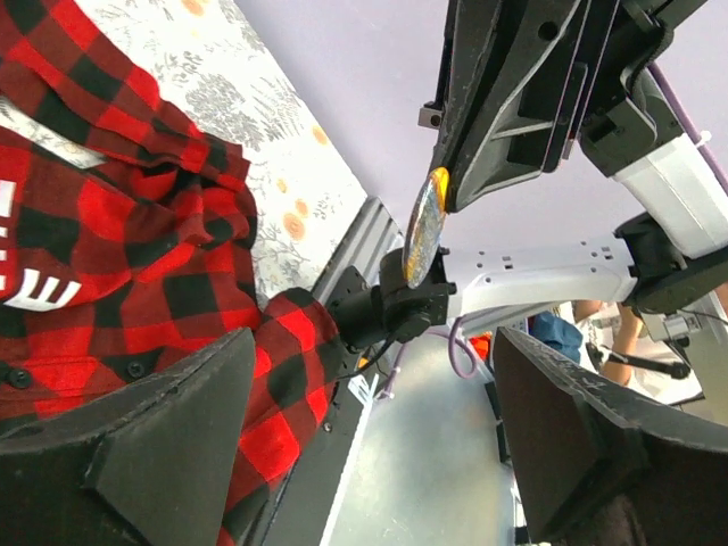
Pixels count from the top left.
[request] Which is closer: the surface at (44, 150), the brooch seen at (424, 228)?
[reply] The brooch seen at (424, 228) is nearer.
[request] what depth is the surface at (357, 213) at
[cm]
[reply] 78.9 cm or so.
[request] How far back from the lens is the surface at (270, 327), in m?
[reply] 0.411 m, roughly.
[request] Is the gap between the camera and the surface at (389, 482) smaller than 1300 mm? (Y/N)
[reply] Y.
